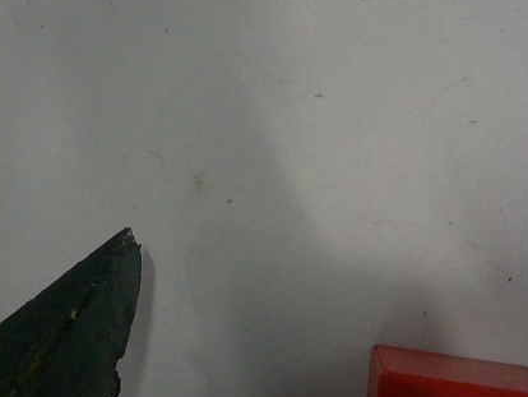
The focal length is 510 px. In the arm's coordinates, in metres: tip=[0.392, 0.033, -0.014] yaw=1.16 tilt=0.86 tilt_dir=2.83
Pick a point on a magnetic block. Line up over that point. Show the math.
Magnetic block: pixel (499, 396)
Where the gripper would land: (351, 256)
Gap right in the picture ≈ 0.021 m
Gap up in the picture ≈ -0.021 m
Picture right, in the arm's axes = (cos(yaw), sin(yaw)) = (cos(1.16), sin(1.16)) = (0.399, 0.917)
Picture up, in the arm's axes = (-sin(yaw), cos(yaw)) = (-0.917, 0.399)
Move = gap right × picture right + gap up × picture up = 0.021 × (0.399, 0.917) + (-0.021) × (-0.917, 0.399) = (0.028, 0.011) m
Goal = tip + move = (0.392, 0.033) + (0.028, 0.011) = (0.420, 0.044) m
Distance to move = √(0.028² + 0.011²) = 0.030 m
Lined up before the move (within 0.02 m)? 0.030 ≥ 0.02, so no
